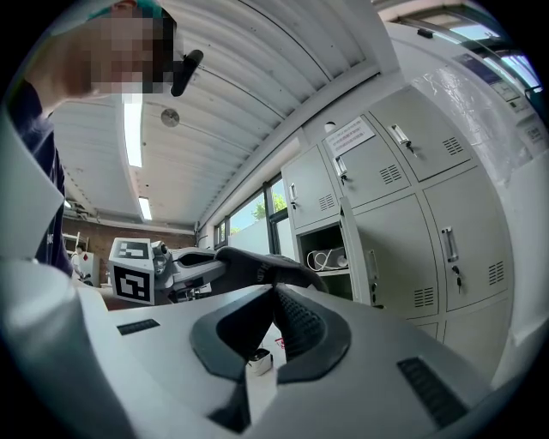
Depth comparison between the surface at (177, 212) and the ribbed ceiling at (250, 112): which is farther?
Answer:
surface at (177, 212)
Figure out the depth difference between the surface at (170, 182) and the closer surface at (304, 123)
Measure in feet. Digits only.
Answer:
2.6
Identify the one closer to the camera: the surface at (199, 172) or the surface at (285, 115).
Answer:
surface at (285, 115)
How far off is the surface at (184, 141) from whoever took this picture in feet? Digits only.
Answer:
4.8
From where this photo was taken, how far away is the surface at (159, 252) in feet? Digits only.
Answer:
0.6
